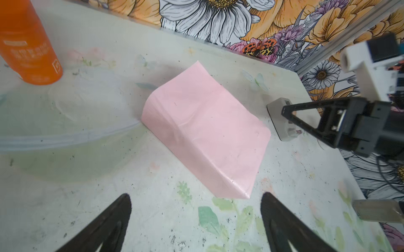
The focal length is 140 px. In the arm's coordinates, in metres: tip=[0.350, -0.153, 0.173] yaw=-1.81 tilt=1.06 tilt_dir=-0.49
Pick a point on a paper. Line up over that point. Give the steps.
Paper: pixel (205, 128)
Where the gripper would land: (155, 209)
Gap right in the picture ~ 0.051 m
Gap up in the picture ~ 0.101 m
Picture right, in the arm's axes = (cos(yaw), sin(yaw)) = (cos(-1.81), sin(-1.81)) = (-0.237, -0.972)
Picture up, in the arm's axes = (-sin(yaw), cos(yaw)) = (0.972, -0.237)
Move = gap right * picture right + gap up * picture up = 0.051 * (-0.237, -0.972) + 0.101 * (0.972, -0.237) = (0.086, -0.074) m
Goal = tip + move = (0.350, -0.153) + (0.086, -0.074) = (0.436, -0.227) m
Length of the move = sqrt(0.086**2 + (-0.074)**2) = 0.113 m
Lined up already (within 0.02 m)? 0.113 >= 0.02, so no
